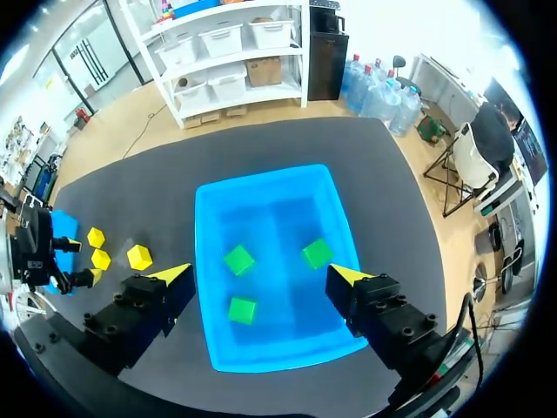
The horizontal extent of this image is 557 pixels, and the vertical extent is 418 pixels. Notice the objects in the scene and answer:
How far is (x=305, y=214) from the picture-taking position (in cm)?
26.6

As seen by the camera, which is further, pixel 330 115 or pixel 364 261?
pixel 330 115

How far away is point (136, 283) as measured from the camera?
0.07 m

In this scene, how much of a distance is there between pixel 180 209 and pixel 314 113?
1.42m

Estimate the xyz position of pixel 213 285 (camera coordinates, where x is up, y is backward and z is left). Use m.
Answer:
(-0.097, -0.197, 0.064)

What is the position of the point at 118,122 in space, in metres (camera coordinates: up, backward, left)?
(1.188, -1.827, 2.177)

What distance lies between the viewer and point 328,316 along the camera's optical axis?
204mm

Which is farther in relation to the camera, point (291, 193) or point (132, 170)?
point (132, 170)

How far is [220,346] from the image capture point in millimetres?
157

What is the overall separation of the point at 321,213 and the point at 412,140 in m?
1.56

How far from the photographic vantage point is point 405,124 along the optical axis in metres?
1.02

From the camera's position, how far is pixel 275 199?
0.27 meters

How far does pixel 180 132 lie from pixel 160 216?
4.786ft

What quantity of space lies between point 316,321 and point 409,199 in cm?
26.3

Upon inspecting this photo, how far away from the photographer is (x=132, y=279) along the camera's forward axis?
6.7 cm

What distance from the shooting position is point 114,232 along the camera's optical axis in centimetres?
28.8

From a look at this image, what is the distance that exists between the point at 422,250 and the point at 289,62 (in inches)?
68.64

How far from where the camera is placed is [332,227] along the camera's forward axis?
0.22m

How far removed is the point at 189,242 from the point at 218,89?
4.375 feet

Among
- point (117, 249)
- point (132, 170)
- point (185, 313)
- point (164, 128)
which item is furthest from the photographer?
point (164, 128)

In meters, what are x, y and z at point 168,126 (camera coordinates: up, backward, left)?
(0.759, -1.515, 0.981)

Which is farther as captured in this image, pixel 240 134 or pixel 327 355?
pixel 240 134

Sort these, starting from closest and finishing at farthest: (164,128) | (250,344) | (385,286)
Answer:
(385,286)
(250,344)
(164,128)
